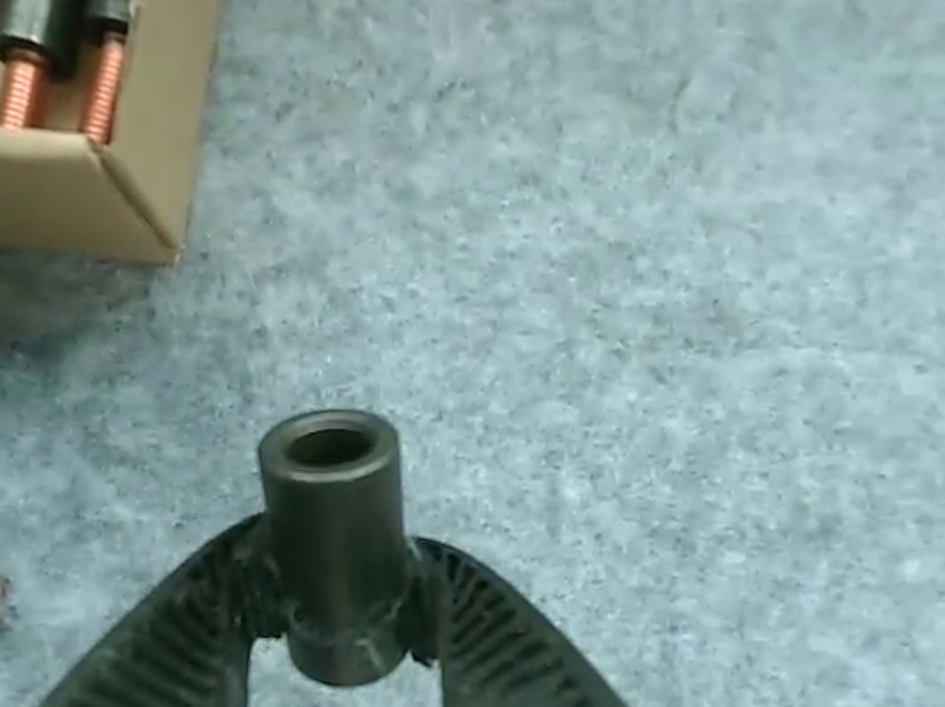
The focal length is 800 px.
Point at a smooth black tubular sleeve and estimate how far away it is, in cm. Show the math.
Pixel: (355, 651)
Endpoints: (323, 411), (354, 684)
Size in pixels = sqrt((354 - 323)^2 + (684 - 411)^2) = 275 px
True size ≈ 3.8 cm
Distance from the camera = focal length * true size / size in pixels = 800 * 3.8 / 275 = 11.1 cm
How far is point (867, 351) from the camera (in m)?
0.173
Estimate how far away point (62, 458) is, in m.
0.168
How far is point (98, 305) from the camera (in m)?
0.174
